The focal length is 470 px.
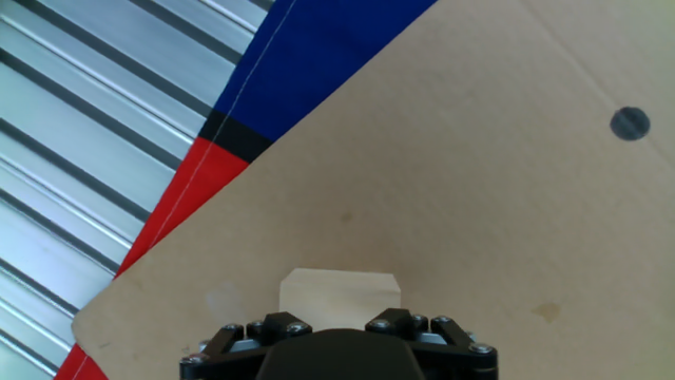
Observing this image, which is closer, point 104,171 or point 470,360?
point 470,360

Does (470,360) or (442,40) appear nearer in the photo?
(470,360)

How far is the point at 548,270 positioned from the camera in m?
0.29

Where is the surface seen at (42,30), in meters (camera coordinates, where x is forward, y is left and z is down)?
(0.318, 0.200, -0.111)

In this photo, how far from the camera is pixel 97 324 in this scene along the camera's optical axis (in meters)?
0.31

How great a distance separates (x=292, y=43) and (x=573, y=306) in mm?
238

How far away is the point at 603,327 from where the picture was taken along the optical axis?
0.29 metres

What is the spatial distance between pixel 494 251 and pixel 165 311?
21.0 cm

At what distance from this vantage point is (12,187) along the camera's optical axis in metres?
0.32

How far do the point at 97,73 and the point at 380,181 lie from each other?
19.9 centimetres

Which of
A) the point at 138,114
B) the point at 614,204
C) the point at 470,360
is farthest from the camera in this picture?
the point at 138,114

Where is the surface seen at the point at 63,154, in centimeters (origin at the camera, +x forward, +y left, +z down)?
(31.5, 18.3, -2.8)

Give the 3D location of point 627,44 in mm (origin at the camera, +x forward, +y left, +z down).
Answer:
(291, -174, -93)

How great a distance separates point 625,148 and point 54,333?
14.98 inches

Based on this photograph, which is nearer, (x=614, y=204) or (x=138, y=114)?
(x=614, y=204)

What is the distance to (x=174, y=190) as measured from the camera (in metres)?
0.31

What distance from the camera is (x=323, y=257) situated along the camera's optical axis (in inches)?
11.78

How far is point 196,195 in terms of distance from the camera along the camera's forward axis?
309 mm

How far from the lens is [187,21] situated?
1.025ft

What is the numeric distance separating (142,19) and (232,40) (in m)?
0.06

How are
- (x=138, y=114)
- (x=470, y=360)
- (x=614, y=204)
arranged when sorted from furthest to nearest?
(x=138, y=114) → (x=614, y=204) → (x=470, y=360)

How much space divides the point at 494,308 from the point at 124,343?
0.23m

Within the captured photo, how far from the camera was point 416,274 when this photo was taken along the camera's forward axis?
0.968 ft
